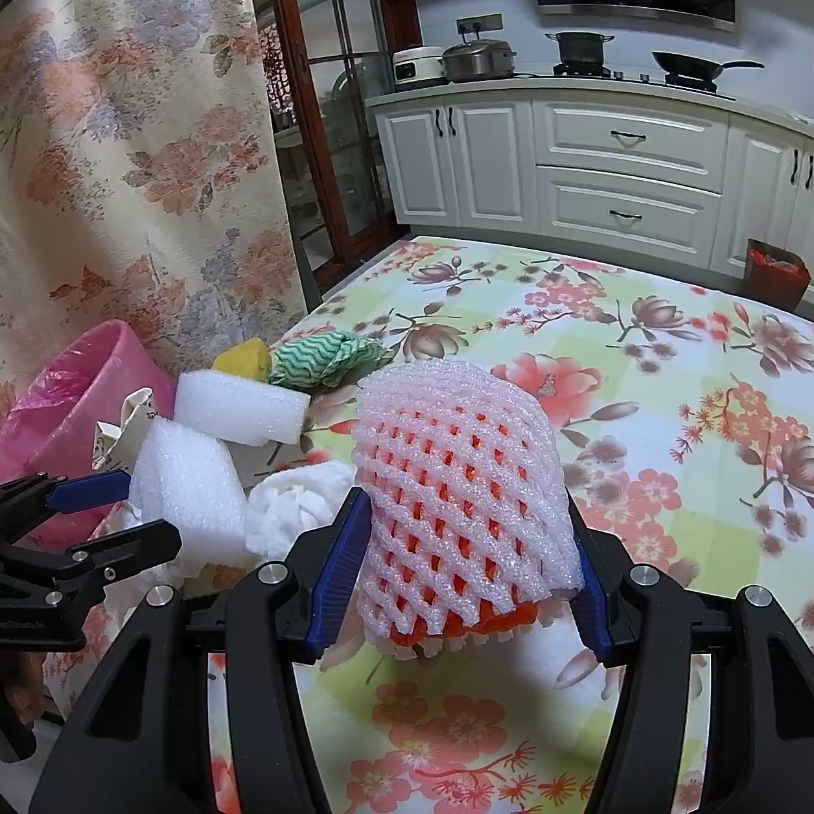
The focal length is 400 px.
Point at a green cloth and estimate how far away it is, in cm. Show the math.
Location: (310, 361)
Opposite edges: (328, 332), (331, 388)
Size in the image = sqrt((331 - 328)^2 + (388 - 332)^2) = 56 px
Real size ≈ 4.1 cm
Distance = focal length * real size / size in the image = 400 * 4.1 / 56 = 29.3 cm
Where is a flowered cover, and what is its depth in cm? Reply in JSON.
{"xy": [741, 443], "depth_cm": 20.4}
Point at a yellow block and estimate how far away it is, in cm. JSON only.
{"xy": [248, 359], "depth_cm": 28.1}
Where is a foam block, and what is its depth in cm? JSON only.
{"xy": [234, 408], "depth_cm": 21.4}
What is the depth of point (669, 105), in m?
0.943
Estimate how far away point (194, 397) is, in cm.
20.6
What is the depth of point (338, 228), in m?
1.777
